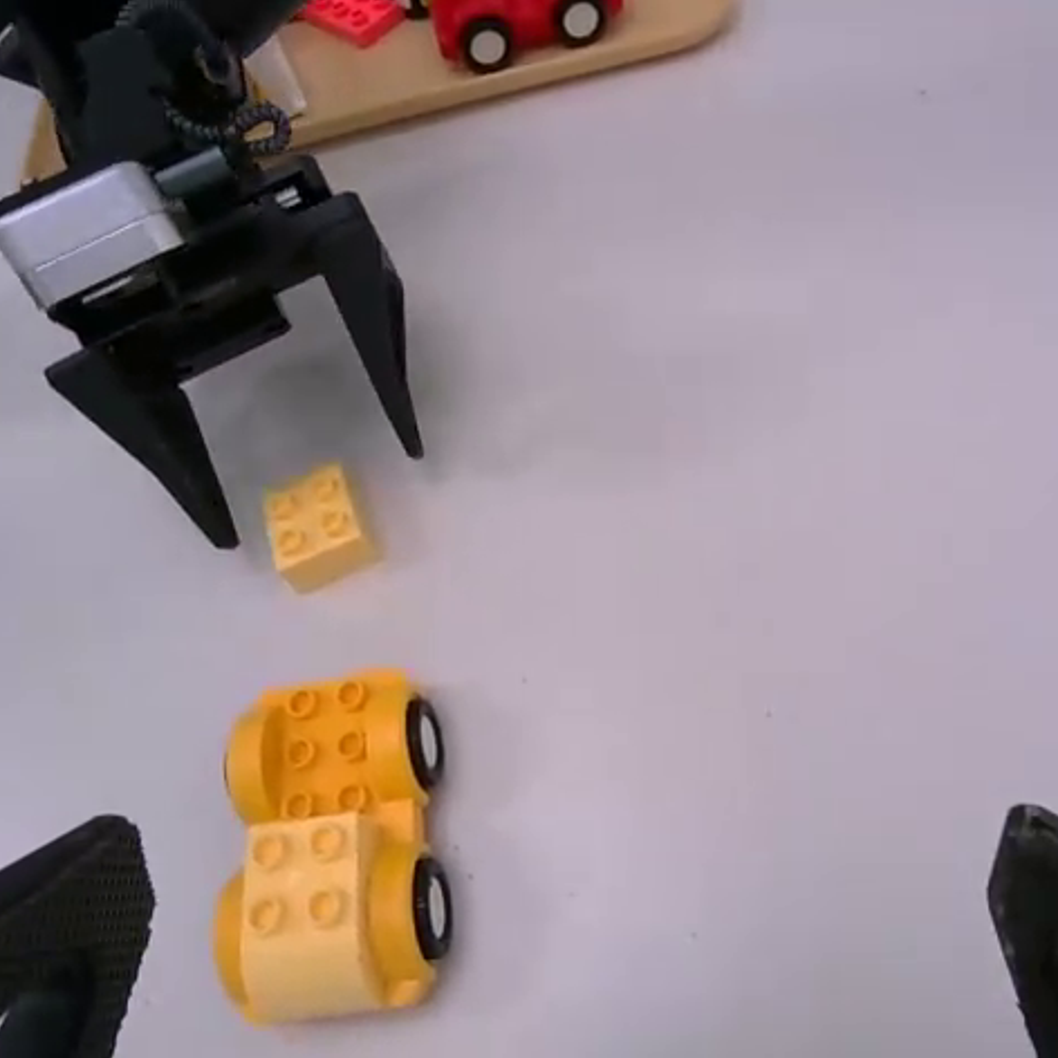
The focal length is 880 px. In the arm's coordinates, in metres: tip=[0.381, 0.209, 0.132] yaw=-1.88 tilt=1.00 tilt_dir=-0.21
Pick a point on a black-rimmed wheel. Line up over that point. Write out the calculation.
Black-rimmed wheel: pixel (431, 882)
Where the gripper would land: (667, 980)
Error right in the picture ≈ -0.062 m
Error up in the picture ≈ 0.024 m
Picture right, in the arm's axes = (cos(yaw), sin(yaw)) = (cos(-1.88), sin(-1.88)) = (-0.304, -0.953)
Picture up, in the arm's axes = (-sin(yaw), cos(yaw)) = (0.953, -0.304)
Move = error right · picture right + error up · picture up = -0.062 · (-0.304, -0.953) + 0.024 · (0.953, -0.304) = (0.042, 0.052) m
Target = tip + move = (0.381, 0.209) + (0.042, 0.052) = (0.423, 0.261) m
Length of the move = √(0.042² + 0.052²) = 0.067 m
Lined up to begin with (within 0.02 m)? 0.067 ≥ 0.02, so no
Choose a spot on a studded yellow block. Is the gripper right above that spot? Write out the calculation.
Studded yellow block: pixel (321, 541)
Where the gripper would land: (667, 980)
Error right in the picture ≈ -0.110 m
Error up in the picture ≈ 0.138 m
Picture right, in the arm's axes = (cos(yaw), sin(yaw)) = (cos(-1.88), sin(-1.88)) = (-0.304, -0.953)
Picture up, in the arm's axes = (-sin(yaw), cos(yaw)) = (0.953, -0.304)
Move = error right · picture right + error up · picture up = -0.110 · (-0.304, -0.953) + 0.138 · (0.953, -0.304) = (0.165, 0.063) m
Target = tip + move = (0.381, 0.209) + (0.165, 0.063) = (0.546, 0.272) m
Length of the move = √(0.165² + 0.063²) = 0.177 m
Lined up (within 0.02 m)? 0.177 ≥ 0.02, so no
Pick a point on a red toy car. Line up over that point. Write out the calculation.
Red toy car: pixel (480, 25)
Where the gripper would land: (667, 980)
Error right in the picture ≈ -0.061 m
Error up in the picture ≈ 0.414 m
Picture right, in the arm's axes = (cos(yaw), sin(yaw)) = (cos(-1.88), sin(-1.88)) = (-0.304, -0.953)
Picture up, in the arm's axes = (-sin(yaw), cos(yaw)) = (0.953, -0.304)
Move = error right · picture right + error up · picture up = -0.061 · (-0.304, -0.953) + 0.414 · (0.953, -0.304) = (0.413, -0.068) m
Target = tip + move = (0.381, 0.209) + (0.413, -0.068) = (0.794, 0.141) m
Length of the move = √(0.413² + (-0.068)²) = 0.419 m
Lined up to begin with (within 0.02 m)? 0.419 ≥ 0.02, so no
